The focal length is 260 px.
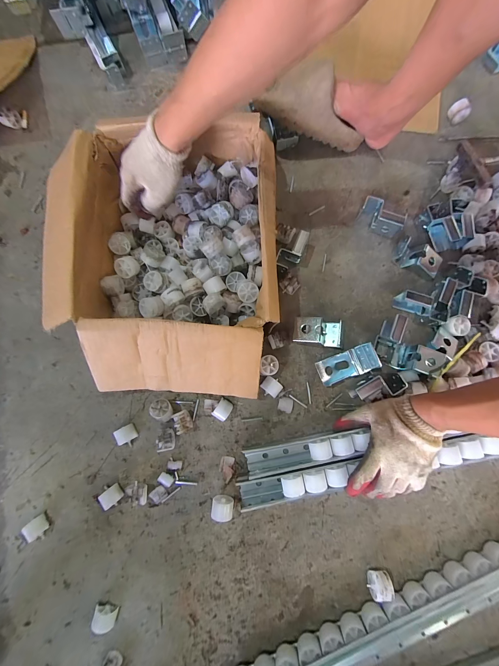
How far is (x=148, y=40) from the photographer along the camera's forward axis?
56.1cm

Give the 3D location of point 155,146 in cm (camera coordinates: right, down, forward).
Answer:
(-12.5, -25.0, 34.5)

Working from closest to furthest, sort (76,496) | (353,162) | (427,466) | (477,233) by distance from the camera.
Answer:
(427,466), (76,496), (477,233), (353,162)

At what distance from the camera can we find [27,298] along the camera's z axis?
1.656ft

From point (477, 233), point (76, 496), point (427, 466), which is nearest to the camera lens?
point (427, 466)

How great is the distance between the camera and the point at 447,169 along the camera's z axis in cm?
52.3

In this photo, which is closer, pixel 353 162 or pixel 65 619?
pixel 65 619

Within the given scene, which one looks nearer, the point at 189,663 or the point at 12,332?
the point at 189,663

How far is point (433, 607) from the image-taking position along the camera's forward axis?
0.378 m

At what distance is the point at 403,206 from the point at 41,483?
855mm

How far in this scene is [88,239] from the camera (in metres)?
0.409

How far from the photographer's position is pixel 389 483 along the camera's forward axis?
38.2cm

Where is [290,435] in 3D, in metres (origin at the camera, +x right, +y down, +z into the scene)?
(0.073, 0.180, 0.454)

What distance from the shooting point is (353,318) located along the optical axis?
19.18 inches

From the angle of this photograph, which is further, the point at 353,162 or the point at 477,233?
the point at 353,162

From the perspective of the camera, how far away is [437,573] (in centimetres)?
41.1

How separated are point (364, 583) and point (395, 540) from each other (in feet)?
0.277

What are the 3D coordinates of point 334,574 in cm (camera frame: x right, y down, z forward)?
(13.8, 39.1, 41.7)

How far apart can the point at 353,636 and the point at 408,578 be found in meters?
0.122

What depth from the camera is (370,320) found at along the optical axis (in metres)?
0.487

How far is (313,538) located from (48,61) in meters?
1.164

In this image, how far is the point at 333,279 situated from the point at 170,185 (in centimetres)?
32.6

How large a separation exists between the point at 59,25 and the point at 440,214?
0.874 metres
